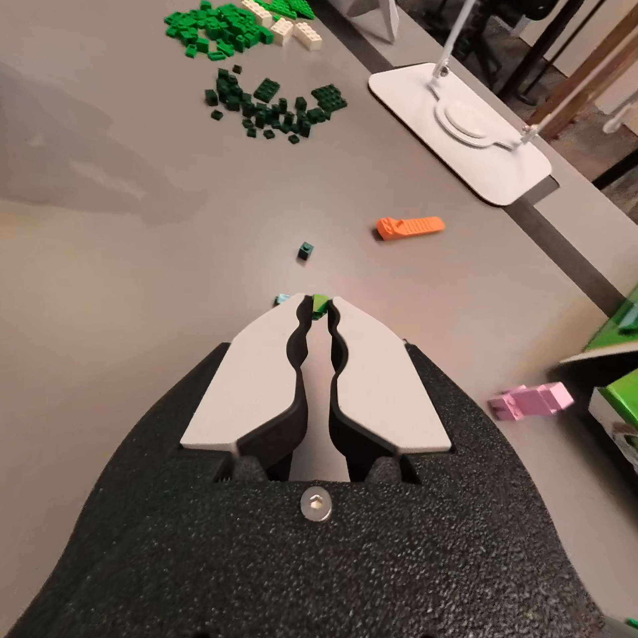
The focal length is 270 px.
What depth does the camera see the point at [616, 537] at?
17.9 centimetres
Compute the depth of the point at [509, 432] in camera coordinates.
19.1 centimetres
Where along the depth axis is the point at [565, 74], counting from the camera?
243.9 centimetres
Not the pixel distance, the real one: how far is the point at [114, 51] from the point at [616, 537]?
54.6 centimetres
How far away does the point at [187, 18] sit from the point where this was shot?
27.3 centimetres
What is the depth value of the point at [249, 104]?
24.2 centimetres
